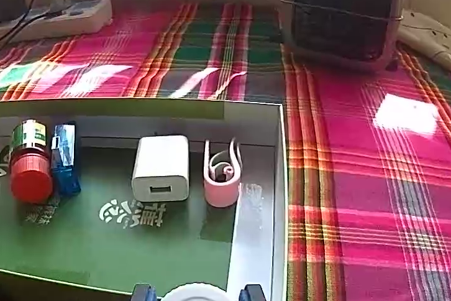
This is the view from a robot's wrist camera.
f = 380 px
After trading the spots of the white charger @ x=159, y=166 and the black adapter, which way would the black adapter have moved in the picture, right or left? Right.
Which side of the frame, left or right, would you cut away to lose the black adapter while keeping the white charger? Left.
Suppose a sound pulse were emitted from the camera. Which would it hit sooner, the white charger or the black adapter? The white charger.
If the photo were flipped upside down, which of the black adapter or the white charger would end up nearer the bottom edge? The black adapter.
Suppose the black adapter and the white charger traded spots. Would the black adapter then be farther from the camera than the white charger? No.
